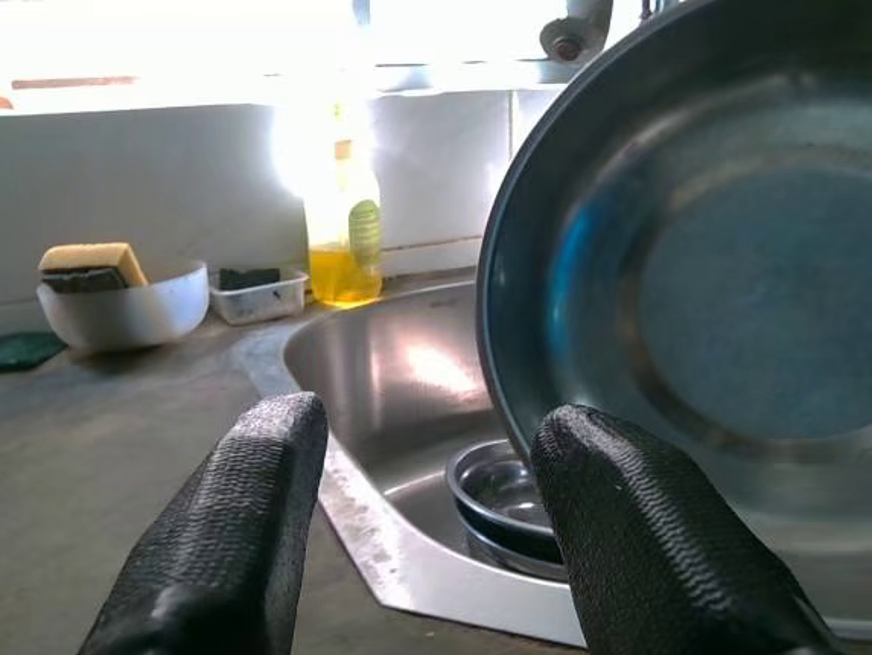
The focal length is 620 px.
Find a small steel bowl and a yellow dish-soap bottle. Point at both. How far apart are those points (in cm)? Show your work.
Small steel bowl: pixel (495, 488), depth: about 50.9 cm
Yellow dish-soap bottle: pixel (343, 201), depth: about 57.5 cm
Offset in the image plane: about 28.4 cm
Depth offset = 57.5 - 50.9 = 6.6 cm
Straight-line distance = sqrt(offset in the image plane^2 + depth offset^2) = sqrt(28.4^2 + 6.6^2) = 29.2 cm
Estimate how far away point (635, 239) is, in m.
0.227
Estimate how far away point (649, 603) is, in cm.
6.5
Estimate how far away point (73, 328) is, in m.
0.482
